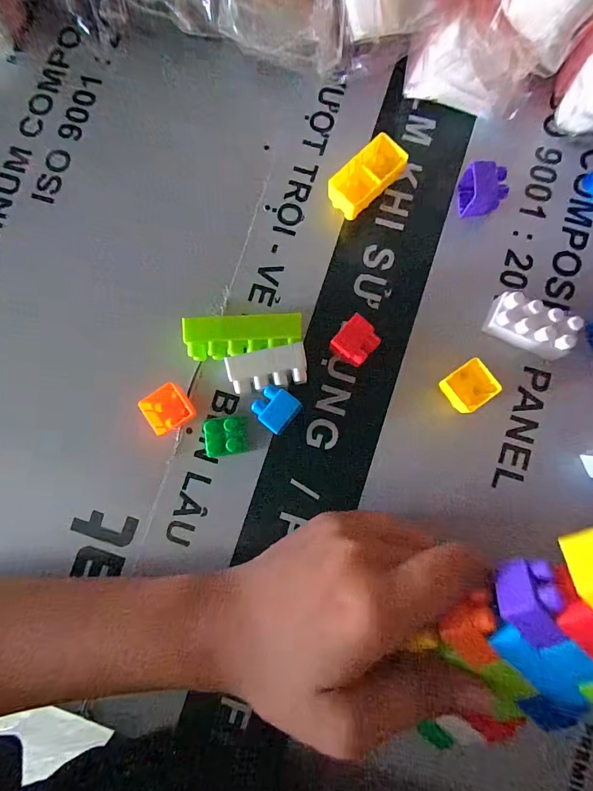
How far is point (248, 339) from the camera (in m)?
0.186
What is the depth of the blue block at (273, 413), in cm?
19.3
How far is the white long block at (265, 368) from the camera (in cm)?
19.5
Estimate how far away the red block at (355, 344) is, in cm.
19.4
